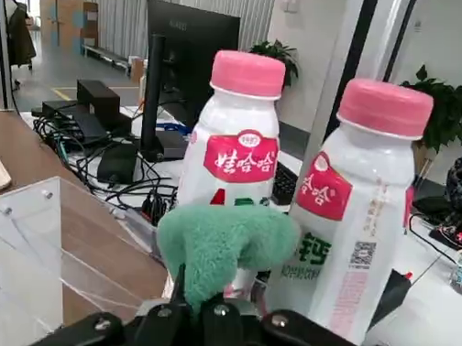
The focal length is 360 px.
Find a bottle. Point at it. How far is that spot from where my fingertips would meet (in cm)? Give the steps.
Where the fingertips would meet: at (204, 291), depth: about 15.6 cm
Bottle: at (349, 207), depth: about 16.5 cm
Forward = object depth - fingertip depth = 16.5 - 15.6 = 0.9 cm
Right of the fingertips: about 6.7 cm
Down from the fingertips: about -3.6 cm
Straight-line distance = sqrt(forward^2 + right^2 + down^2) = sqrt(0.9^2 + 6.7^2 + (-3.6)^2) = 7.7 cm
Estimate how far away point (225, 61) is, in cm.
18.6
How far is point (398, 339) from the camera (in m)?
0.547
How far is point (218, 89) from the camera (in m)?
0.191
